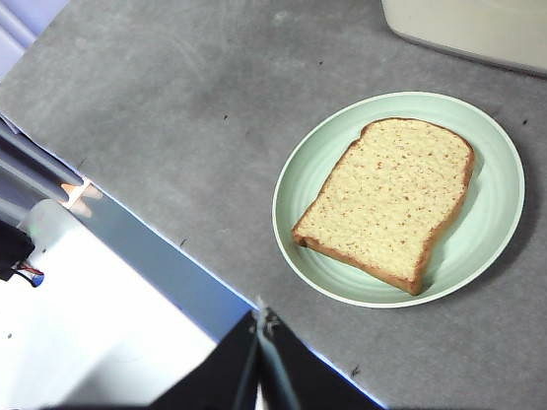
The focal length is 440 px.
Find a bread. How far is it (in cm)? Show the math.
Location: (392, 194)
Edge pixels: (354, 265), (423, 121)
Apparent span = sqrt((423 - 354)^2 + (265 - 121)^2) = 160 px
Physical span: about 14.0 cm
Distance from the camera = focal length * physical span / apparent span = 440 * 14.0 / 160 = 38.5 cm
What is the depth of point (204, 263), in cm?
43.9
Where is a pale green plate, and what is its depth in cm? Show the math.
Location: (475, 240)
Edge pixels: (277, 240), (519, 159)
Apparent span = sqrt((519 - 277)^2 + (240 - 159)^2) = 255 px
Physical span: about 19.5 cm
Distance from the camera = focal length * physical span / apparent span = 440 * 19.5 / 255 = 33.6 cm
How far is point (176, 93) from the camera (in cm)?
56.3
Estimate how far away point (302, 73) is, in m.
0.491
